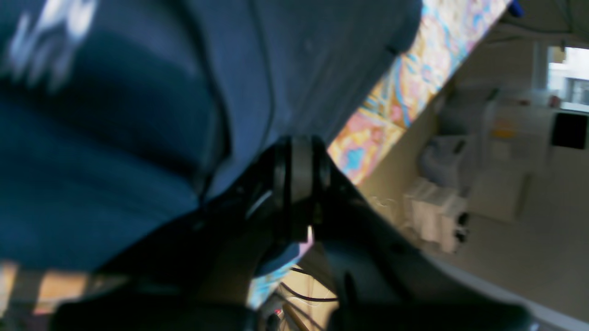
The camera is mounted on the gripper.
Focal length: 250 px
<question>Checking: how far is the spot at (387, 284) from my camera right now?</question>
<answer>5.5 centimeters</answer>
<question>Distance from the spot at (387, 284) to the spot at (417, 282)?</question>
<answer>0.6 centimeters</answer>
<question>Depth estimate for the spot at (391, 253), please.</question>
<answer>6.2 centimeters</answer>
